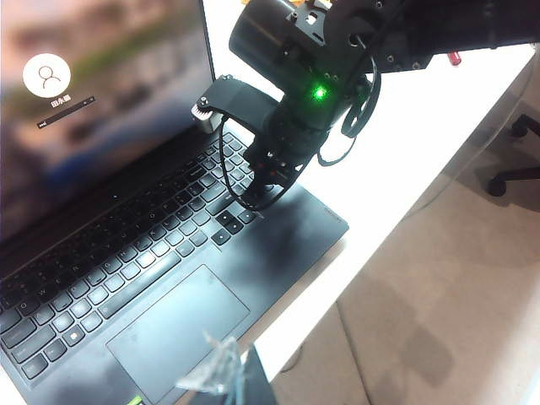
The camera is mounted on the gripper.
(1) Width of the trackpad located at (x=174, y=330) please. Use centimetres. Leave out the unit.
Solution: 7
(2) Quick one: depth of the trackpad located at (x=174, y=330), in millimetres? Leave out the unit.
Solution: 381
